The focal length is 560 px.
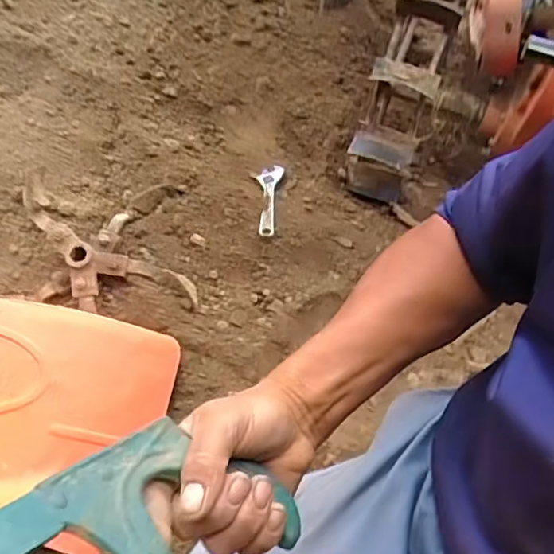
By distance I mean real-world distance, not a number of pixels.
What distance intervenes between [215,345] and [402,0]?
0.594 meters

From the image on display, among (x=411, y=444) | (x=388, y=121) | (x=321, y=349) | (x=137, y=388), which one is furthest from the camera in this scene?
(x=388, y=121)

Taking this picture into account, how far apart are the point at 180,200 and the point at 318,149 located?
0.883ft

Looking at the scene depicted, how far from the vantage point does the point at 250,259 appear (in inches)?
36.22

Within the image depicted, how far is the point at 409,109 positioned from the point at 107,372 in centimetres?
78.9

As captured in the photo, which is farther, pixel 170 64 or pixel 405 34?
pixel 170 64

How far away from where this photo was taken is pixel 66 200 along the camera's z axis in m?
1.039

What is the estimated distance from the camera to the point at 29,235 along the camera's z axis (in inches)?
38.74

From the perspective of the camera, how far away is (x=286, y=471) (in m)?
0.377

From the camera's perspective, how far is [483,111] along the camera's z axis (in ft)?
3.217

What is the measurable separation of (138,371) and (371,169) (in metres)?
0.540

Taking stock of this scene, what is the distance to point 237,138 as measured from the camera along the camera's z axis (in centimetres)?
108.3

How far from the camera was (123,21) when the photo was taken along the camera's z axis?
127.3cm

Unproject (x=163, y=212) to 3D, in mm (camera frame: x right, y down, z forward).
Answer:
(-197, -113, 974)

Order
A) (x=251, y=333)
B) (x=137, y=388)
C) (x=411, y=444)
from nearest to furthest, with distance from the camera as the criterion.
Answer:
(x=411, y=444)
(x=137, y=388)
(x=251, y=333)

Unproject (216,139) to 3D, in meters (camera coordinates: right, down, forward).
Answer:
(-0.120, -0.270, 1.104)

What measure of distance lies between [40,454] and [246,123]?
696 millimetres

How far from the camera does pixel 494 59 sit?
0.920 m

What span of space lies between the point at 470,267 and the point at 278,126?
0.702m

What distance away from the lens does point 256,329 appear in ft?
2.826

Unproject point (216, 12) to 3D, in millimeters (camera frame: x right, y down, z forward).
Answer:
(-135, -593, 1257)

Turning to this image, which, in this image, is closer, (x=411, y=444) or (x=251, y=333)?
(x=411, y=444)

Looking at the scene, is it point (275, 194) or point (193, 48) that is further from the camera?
point (193, 48)
